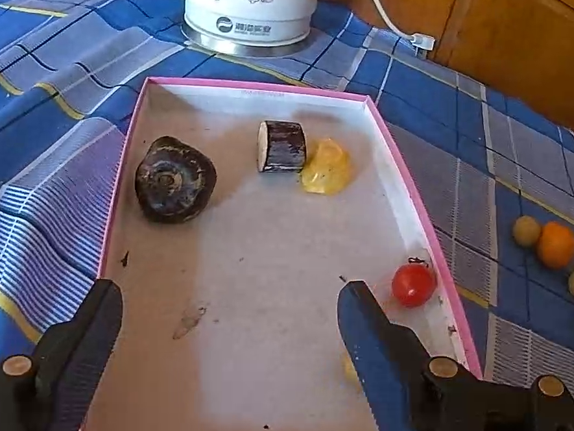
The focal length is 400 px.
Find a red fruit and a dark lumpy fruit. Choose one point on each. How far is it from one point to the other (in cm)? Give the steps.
Red fruit: pixel (413, 285), depth ≈ 20.3 cm
Dark lumpy fruit: pixel (174, 180), depth ≈ 23.2 cm
Difference in the image plane ≈ 14.9 cm
Depth difference = 23.2 - 20.3 = 2.9 cm
Total distance = √(difference in the image plane² + depth difference²) = √(14.9² + 2.9²) = 15.2 cm
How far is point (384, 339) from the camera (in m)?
0.08
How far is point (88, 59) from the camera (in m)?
0.36
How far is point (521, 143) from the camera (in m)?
0.38
